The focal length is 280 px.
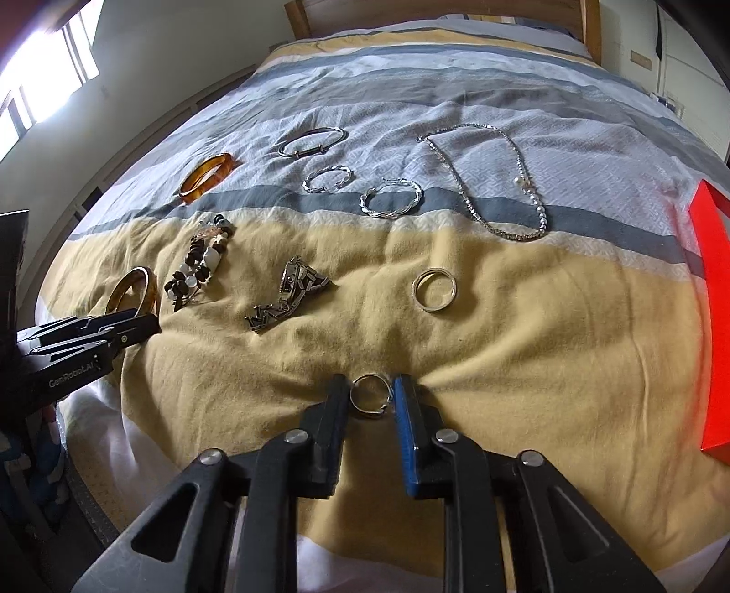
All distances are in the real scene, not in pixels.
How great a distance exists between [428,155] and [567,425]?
0.636 feet

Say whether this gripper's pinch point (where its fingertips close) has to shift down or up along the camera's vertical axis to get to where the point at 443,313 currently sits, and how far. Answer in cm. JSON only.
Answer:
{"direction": "up", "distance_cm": 3.5}

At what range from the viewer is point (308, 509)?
0.275ft

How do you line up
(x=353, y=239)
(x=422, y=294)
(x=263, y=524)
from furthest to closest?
1. (x=353, y=239)
2. (x=422, y=294)
3. (x=263, y=524)

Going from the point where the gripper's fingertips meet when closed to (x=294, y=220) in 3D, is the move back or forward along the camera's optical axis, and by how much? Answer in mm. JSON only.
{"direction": "forward", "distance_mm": 42}

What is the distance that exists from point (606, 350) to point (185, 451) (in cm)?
19.2

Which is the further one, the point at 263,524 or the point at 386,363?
the point at 386,363

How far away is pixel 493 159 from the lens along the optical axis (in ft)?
0.558

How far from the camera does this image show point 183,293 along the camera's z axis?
151 millimetres

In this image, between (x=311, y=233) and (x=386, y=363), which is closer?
(x=386, y=363)

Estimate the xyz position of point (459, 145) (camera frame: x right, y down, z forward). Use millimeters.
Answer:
(70, -132, 189)

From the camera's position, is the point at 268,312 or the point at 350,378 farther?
the point at 268,312

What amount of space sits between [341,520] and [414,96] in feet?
1.275

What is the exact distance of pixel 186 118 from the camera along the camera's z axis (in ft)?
3.633

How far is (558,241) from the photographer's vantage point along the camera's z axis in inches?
4.80

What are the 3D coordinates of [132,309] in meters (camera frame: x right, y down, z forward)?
(-0.187, -0.001, 0.161)

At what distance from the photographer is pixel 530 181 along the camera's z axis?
150 mm

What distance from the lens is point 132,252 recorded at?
0.657 feet

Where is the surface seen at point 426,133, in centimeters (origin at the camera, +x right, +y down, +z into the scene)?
(4.8, -15.5, 20.8)

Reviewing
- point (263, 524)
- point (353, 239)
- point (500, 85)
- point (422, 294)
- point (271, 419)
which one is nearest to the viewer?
point (263, 524)

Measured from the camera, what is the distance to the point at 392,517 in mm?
78

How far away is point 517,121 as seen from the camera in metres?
0.198

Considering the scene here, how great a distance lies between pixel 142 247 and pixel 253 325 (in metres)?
0.189

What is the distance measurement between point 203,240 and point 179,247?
0.030 m

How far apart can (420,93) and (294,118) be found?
0.543 ft

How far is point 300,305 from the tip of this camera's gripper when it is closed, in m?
0.054

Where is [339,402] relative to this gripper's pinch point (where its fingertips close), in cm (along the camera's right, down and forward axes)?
(-1.2, -0.5, -3.5)
